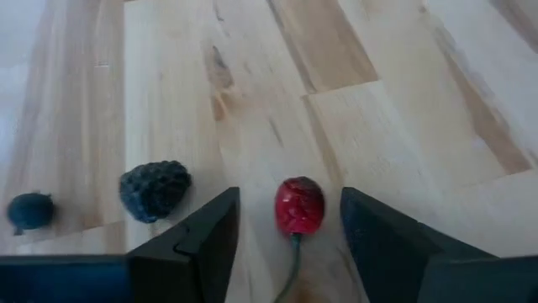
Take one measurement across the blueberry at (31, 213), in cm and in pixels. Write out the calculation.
Physical size ~ 1.4 cm
Opposite edges: (26, 193), (36, 228)
Size in the image = sqrt((36 - 26)**2 + (228 - 193)**2) = 36 px
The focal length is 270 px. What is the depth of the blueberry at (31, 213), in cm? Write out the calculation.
Distance from the camera = focal length * physical size / size in the image = 270 * 1.4 / 36 = 10.5 cm
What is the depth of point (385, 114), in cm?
13.3
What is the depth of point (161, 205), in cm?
10.2
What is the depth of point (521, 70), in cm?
14.2
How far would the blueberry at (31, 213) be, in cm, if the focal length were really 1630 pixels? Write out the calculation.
Distance from the camera = focal length * physical size / size in the image = 1630 * 1.4 / 36 = 63.4 cm
